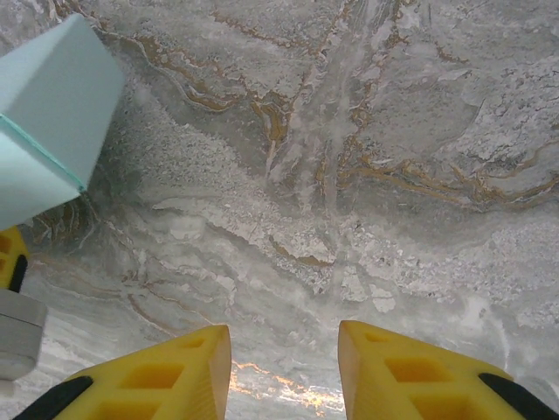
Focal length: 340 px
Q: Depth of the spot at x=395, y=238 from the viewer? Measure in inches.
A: 7.4 in.
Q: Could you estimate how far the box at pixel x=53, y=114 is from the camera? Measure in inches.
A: 5.7 in.
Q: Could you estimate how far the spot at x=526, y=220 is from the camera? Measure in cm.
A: 17.2 cm.
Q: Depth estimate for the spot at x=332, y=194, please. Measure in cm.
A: 19.5 cm.
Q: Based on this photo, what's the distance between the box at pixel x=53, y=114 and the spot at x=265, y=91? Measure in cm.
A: 11.2 cm.
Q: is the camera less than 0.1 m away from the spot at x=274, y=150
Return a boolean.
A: False
